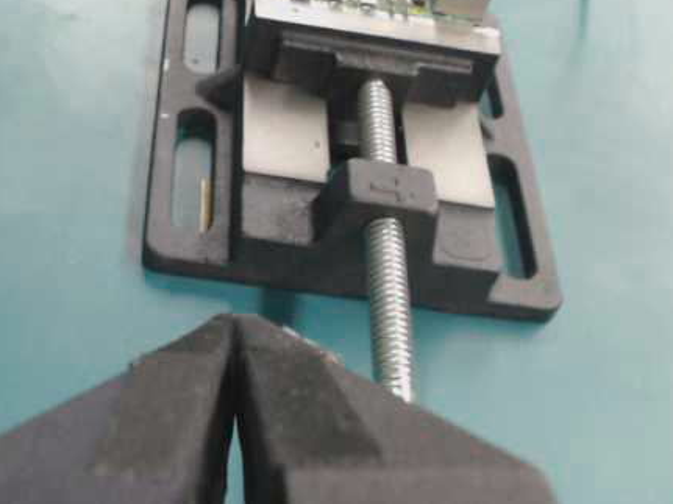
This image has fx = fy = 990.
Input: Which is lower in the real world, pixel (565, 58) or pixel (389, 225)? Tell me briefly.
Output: It's pixel (565, 58).
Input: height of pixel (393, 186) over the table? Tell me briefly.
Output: Its height is 55 mm.
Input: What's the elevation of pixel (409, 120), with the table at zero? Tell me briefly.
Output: Its height is 30 mm.
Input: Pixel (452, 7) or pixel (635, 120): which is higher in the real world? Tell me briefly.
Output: It's pixel (452, 7).
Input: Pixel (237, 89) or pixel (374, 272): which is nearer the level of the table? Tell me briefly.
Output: Pixel (237, 89) is lower.
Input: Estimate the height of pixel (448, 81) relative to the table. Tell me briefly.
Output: It's 44 mm up.
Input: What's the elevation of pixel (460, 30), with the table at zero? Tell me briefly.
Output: It's 57 mm up.
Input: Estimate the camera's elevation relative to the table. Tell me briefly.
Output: It's 288 mm up.
